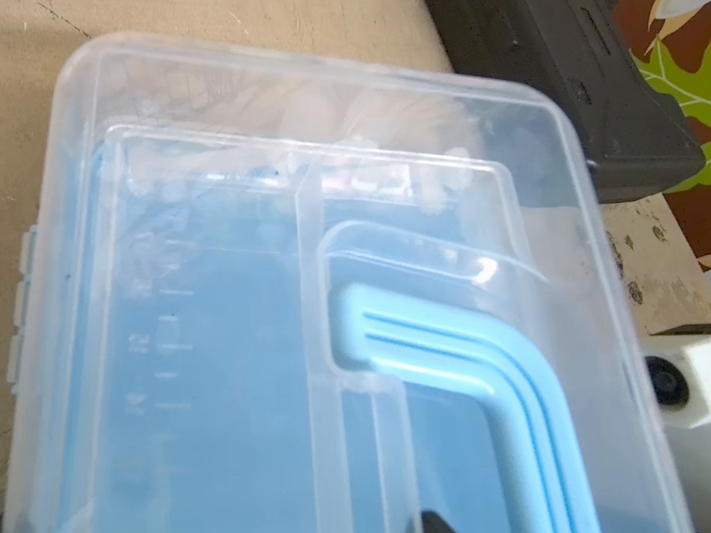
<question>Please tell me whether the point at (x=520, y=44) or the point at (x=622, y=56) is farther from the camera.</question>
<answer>point at (x=622, y=56)</answer>
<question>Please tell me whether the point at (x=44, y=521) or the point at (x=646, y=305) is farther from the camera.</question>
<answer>point at (x=646, y=305)</answer>
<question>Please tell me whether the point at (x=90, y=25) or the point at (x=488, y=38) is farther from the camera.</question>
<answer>point at (x=488, y=38)</answer>
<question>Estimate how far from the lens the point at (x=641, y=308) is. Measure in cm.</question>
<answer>49.2</answer>
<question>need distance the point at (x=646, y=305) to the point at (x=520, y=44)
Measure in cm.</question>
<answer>24.3</answer>
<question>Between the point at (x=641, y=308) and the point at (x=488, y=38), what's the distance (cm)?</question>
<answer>25.1</answer>
